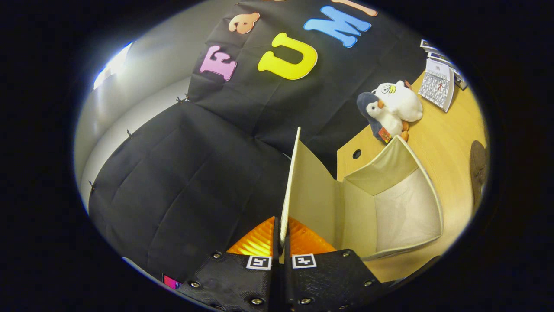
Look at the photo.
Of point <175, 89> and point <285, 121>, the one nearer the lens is point <285, 121>.
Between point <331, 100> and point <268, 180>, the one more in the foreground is point <331, 100>.
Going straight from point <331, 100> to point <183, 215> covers 103.4 cm.
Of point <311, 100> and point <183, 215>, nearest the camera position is point <183, 215>.
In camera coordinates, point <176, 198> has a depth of 55.4 cm.
